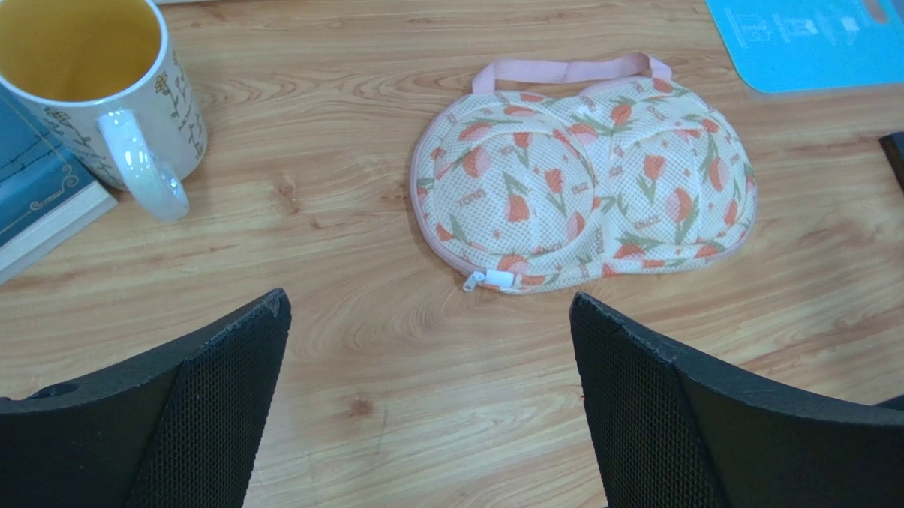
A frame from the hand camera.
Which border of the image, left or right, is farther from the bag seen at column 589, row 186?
Left

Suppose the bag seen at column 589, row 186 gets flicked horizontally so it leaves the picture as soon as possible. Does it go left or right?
Right

